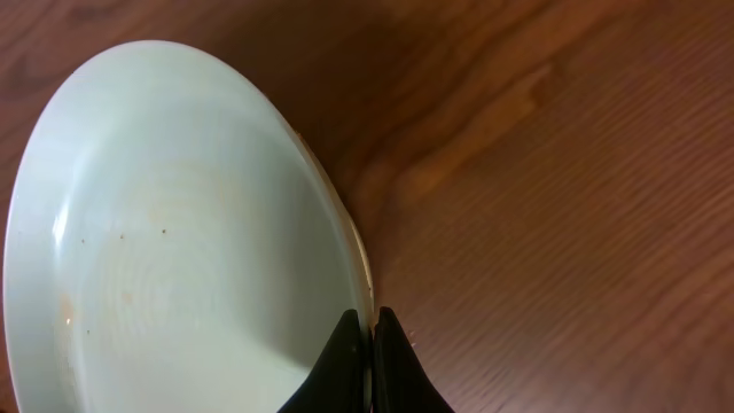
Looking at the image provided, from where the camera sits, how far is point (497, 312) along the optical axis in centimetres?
20.4

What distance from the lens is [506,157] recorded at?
212 mm

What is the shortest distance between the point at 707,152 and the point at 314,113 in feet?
0.713

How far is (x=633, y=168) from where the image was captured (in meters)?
0.199

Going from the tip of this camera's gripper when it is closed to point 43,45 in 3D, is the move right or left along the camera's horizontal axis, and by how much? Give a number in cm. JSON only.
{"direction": "left", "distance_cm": 25.2}

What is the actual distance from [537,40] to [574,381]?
190 millimetres

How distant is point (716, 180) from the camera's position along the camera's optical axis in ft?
0.624

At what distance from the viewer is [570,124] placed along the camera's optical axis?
0.681 ft

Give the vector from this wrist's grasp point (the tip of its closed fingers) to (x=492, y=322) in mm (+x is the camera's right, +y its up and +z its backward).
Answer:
(71, -30, -109)

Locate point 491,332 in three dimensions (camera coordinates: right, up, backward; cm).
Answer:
(7.0, -7.0, -20.4)

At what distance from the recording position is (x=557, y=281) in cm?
20.0

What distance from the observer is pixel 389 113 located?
0.751 feet

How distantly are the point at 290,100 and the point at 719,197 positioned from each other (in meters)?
0.245

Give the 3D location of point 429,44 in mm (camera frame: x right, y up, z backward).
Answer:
(40, 99, -228)

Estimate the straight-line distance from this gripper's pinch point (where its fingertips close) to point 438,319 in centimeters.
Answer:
12.7

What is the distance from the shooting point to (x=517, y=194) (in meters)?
0.209

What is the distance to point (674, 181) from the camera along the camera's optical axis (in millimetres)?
194

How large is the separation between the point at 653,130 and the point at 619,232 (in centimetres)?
5.9

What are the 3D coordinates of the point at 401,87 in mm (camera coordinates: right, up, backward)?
(24, 72, -228)

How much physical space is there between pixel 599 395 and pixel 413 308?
0.104 metres

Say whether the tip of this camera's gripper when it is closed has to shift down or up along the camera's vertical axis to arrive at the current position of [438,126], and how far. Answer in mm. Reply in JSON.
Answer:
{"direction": "up", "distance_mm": 81}

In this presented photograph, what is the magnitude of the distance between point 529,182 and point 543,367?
0.100 metres
